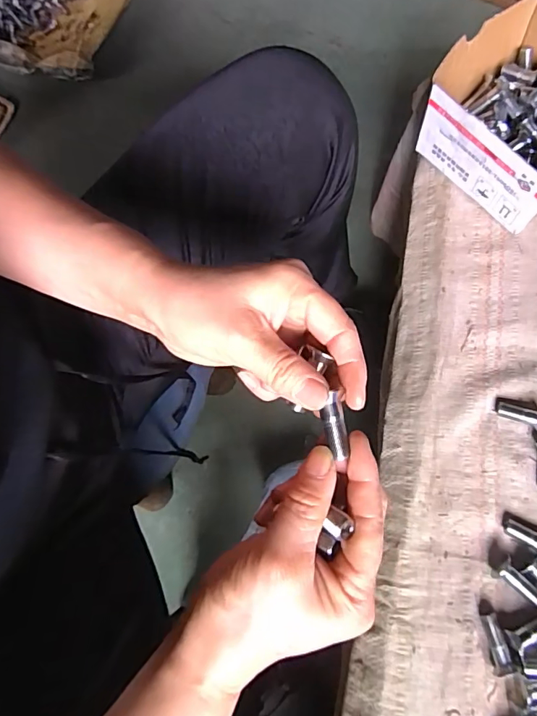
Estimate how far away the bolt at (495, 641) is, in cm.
31.7
